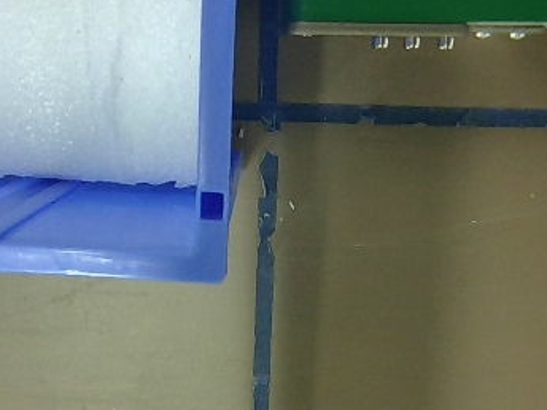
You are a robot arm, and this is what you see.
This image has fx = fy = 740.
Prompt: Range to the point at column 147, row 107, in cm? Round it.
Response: About 37 centimetres from the camera.

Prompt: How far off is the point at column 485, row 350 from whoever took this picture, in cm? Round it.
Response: Maybe 42 centimetres.

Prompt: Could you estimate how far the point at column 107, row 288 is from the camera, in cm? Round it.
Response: 42 centimetres from the camera.

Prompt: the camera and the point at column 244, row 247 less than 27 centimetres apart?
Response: Nope.

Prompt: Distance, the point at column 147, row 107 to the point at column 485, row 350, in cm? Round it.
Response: Roughly 23 centimetres in a straight line.

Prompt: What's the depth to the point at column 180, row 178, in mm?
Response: I'd estimate 378 millimetres.

